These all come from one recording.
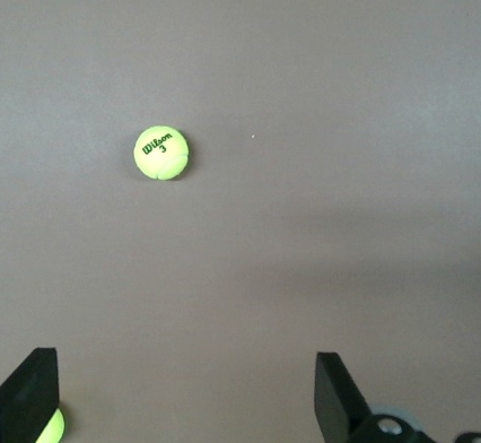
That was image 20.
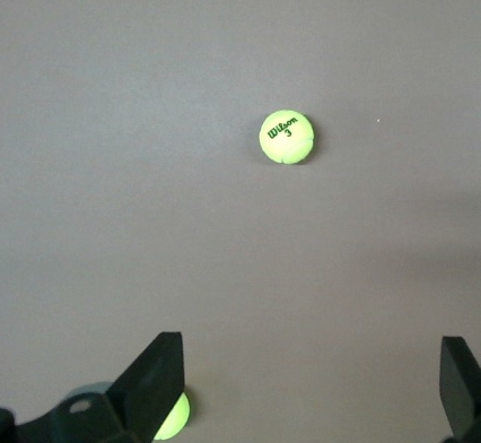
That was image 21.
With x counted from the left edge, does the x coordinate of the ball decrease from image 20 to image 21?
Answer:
no
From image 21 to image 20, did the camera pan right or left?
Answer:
right
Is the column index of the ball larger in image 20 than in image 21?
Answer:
no
